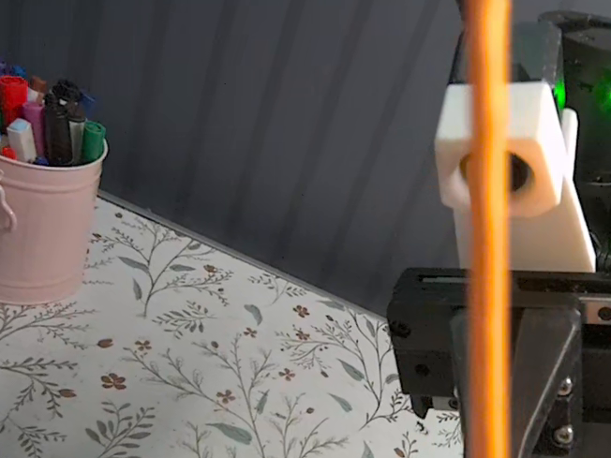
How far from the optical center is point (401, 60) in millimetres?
652

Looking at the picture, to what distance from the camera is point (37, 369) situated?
20.08 inches

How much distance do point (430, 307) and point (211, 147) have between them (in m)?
0.53

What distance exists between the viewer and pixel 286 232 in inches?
29.97

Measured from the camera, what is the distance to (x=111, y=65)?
28.92 inches

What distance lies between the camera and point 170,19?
27.54 inches

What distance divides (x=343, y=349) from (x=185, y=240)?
19.0 centimetres

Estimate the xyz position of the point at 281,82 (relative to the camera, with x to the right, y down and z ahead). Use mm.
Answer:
(-14, -134, 695)

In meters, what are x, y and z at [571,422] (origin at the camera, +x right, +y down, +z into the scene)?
(0.092, 0.063, 0.202)

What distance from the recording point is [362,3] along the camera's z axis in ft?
2.11

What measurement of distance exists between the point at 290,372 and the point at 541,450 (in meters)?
0.40

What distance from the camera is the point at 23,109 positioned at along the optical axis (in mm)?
508

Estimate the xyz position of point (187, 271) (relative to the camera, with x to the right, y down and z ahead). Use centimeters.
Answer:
(-10.3, 4.2, 66.0)

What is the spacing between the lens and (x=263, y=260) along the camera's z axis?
786 mm

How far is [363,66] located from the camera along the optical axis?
66.5 centimetres
